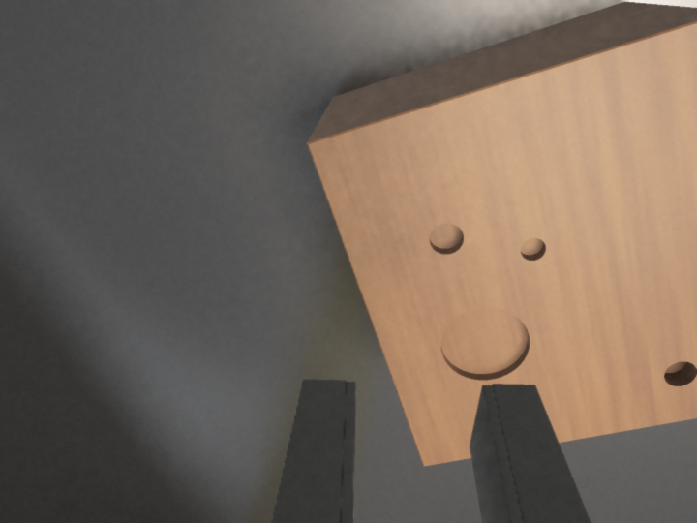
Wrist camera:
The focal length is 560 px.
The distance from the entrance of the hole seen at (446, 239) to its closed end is 4mm.
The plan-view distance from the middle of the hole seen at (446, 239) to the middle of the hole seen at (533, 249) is 27mm.
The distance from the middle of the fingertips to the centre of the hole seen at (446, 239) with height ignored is 12mm.
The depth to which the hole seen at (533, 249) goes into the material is 4mm.
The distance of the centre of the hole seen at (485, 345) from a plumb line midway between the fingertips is 51mm.
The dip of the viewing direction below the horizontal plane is 63°.
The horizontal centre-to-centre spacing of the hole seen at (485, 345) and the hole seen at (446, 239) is 42mm.
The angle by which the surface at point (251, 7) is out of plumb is 90°.
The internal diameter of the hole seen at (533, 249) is 8mm.
